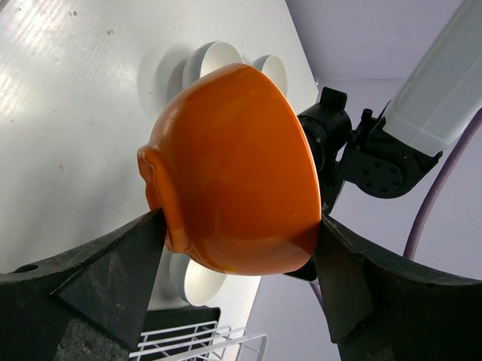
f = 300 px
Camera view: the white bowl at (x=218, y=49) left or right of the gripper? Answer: left
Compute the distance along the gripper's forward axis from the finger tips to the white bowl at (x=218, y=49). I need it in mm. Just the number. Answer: 336
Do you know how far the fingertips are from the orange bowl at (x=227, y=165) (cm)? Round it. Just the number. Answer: 4
